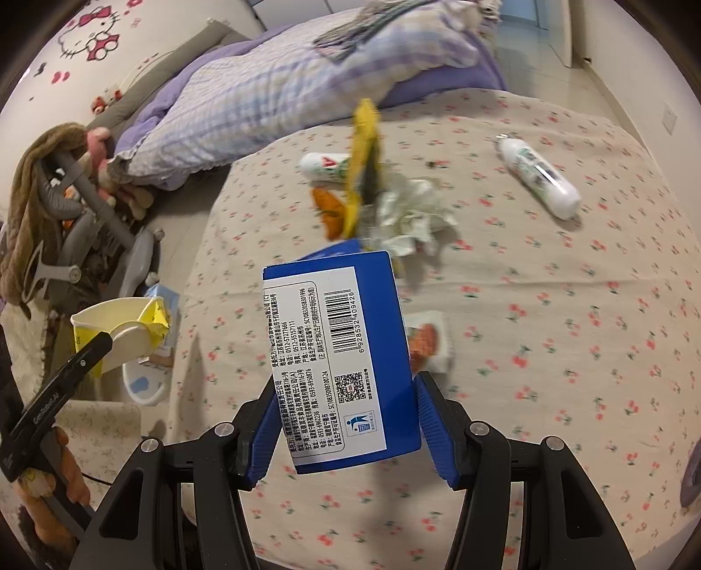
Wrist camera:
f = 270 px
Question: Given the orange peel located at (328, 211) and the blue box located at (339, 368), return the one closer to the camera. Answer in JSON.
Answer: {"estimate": "blue box"}

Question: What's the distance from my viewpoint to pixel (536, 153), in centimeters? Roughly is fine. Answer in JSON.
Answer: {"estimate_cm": 19}

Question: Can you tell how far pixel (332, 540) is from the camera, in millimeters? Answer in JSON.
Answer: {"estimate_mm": 163}

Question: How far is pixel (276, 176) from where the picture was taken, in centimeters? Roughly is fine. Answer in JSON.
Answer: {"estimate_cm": 36}

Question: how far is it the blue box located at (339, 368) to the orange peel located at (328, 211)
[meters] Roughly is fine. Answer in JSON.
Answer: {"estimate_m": 0.21}

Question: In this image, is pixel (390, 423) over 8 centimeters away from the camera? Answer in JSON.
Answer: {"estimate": true}

